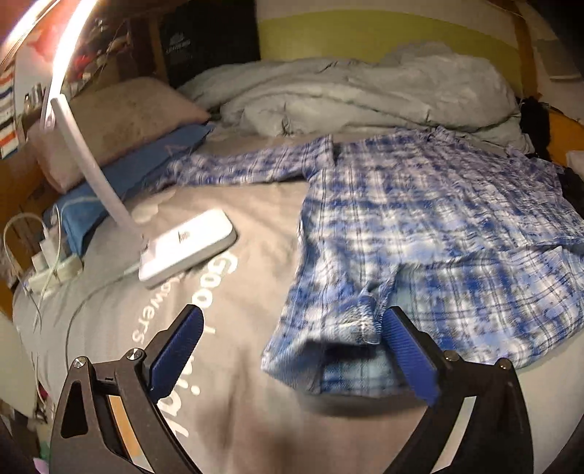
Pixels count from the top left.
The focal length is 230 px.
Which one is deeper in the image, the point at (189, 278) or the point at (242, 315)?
the point at (189, 278)
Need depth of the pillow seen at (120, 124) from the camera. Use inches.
about 17.4 in
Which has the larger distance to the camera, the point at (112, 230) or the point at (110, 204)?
the point at (112, 230)
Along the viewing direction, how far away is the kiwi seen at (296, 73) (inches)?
no kiwi in view
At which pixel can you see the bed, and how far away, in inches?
(234, 419), 4.4 in
